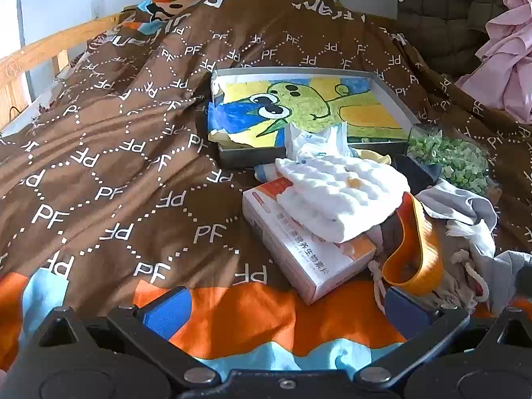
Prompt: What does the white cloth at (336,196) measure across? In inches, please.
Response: about 4.8 inches

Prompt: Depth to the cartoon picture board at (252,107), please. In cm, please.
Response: about 51.4 centimeters

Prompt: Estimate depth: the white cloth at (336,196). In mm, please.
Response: about 265 millimeters

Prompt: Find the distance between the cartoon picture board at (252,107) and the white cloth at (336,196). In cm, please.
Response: about 32.6 centimeters

